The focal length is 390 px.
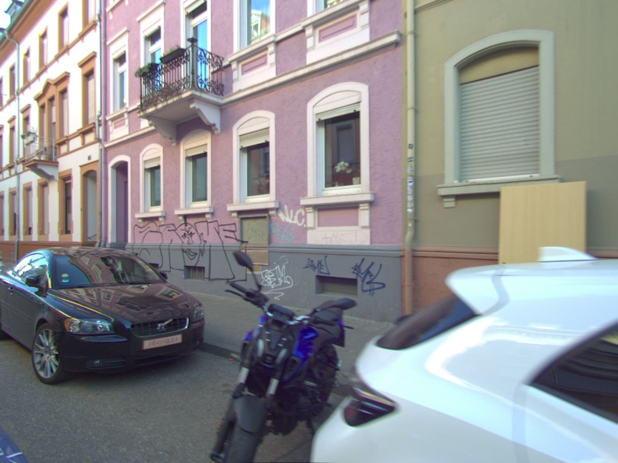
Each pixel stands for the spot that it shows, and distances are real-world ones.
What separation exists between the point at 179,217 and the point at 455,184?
269 inches

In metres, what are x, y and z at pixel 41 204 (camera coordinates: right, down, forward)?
(-12.49, -1.21, 17.32)

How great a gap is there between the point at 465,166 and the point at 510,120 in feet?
2.54

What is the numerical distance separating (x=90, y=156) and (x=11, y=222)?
1147 centimetres

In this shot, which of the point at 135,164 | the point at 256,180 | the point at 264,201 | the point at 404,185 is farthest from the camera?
the point at 135,164

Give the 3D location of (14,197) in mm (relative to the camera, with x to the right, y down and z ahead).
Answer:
(-16342, -1816, 20540)

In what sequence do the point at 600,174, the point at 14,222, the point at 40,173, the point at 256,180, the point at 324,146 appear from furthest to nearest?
the point at 14,222
the point at 40,173
the point at 256,180
the point at 324,146
the point at 600,174

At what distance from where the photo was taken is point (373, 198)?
245 inches

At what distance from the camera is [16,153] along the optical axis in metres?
19.6

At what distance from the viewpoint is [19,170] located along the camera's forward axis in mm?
19298

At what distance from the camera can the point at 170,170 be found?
1002 centimetres

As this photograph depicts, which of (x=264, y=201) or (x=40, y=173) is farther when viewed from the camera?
(x=40, y=173)

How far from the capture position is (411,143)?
5871 mm

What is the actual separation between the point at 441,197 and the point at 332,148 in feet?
8.63

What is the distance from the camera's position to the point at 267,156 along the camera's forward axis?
762 centimetres

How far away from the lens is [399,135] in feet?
19.7

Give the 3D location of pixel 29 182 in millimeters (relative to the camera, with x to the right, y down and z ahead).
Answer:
(-13575, -2331, 18035)

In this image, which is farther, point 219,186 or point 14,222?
point 14,222

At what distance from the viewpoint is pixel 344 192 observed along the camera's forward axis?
253 inches

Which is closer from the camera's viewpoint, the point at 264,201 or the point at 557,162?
the point at 557,162

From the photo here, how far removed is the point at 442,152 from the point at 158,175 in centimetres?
870

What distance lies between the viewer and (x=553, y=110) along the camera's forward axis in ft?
15.6

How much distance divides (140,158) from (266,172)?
14.6ft
